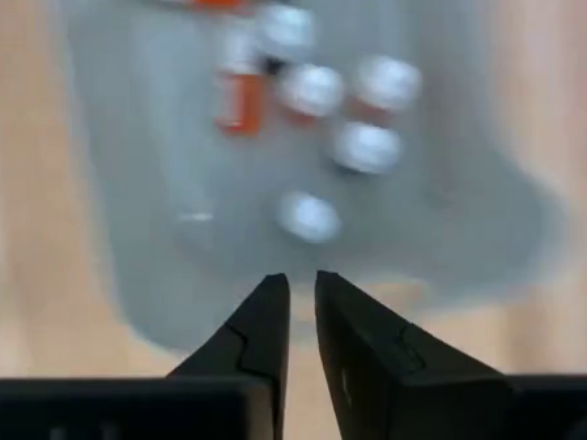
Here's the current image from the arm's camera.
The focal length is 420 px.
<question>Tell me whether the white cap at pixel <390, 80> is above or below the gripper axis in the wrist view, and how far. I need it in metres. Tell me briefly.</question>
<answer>Estimate: 0.045m up.</answer>
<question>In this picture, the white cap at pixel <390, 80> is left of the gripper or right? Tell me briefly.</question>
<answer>That's right.</answer>
